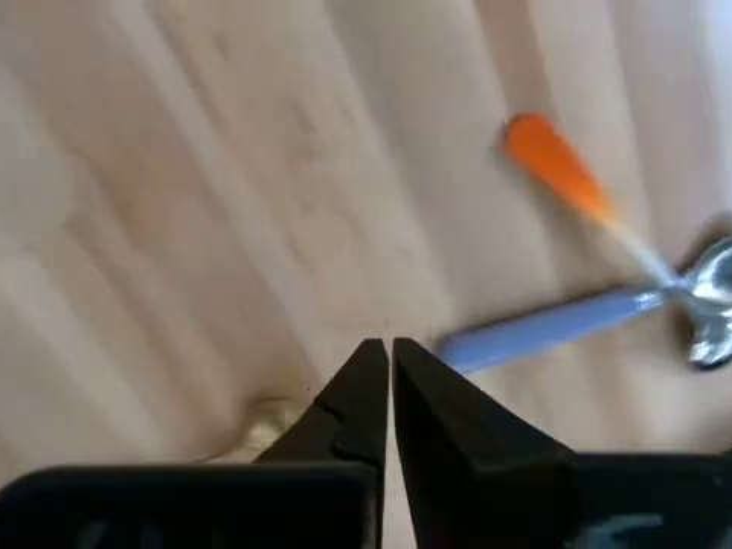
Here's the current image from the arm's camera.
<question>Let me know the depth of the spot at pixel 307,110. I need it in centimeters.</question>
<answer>about 16 centimeters</answer>
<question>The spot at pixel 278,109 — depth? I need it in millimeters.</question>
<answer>about 156 millimeters</answer>
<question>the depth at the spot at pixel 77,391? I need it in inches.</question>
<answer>about 7 inches</answer>
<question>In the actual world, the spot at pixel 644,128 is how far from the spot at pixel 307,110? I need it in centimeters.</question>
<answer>about 13 centimeters</answer>
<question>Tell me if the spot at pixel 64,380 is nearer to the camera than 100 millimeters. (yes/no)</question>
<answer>no</answer>
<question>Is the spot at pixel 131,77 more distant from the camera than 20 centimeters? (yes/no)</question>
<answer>no</answer>
